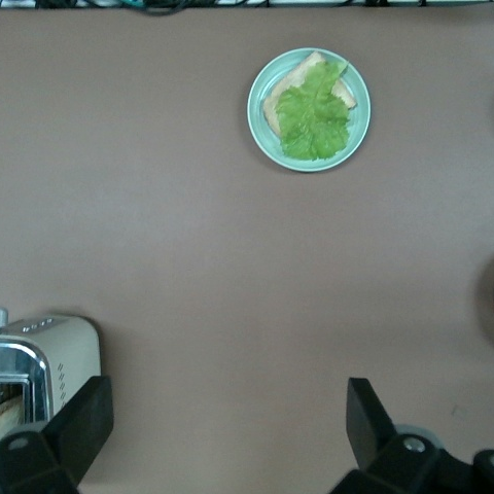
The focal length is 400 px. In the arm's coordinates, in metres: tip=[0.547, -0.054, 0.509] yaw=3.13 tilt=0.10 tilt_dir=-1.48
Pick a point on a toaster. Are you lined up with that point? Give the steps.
Toaster: pixel (35, 360)
Spot straight below the gripper: (252, 291)
Offset right in the picture ≈ -0.276 m
Offset up in the picture ≈ -0.067 m
Picture right, in the arm's axes = (cos(yaw), sin(yaw)) = (cos(3.13), sin(3.13)) = (-1.000, 0.012)
Picture up, in the arm's axes = (-sin(yaw), cos(yaw)) = (-0.012, -1.000)
Move = offset right × picture right + offset up × picture up = -0.276 × (-1.000, 0.012) + (-0.067) × (-0.012, -1.000) = (0.277, 0.064) m
New position = tip + move = (0.547, -0.054) + (0.277, 0.064) = (0.824, 0.010) m
Distance to move = √(0.277² + 0.064²) = 0.284 m
Lined up (within 0.02 m)? 0.284 ≥ 0.02, so no
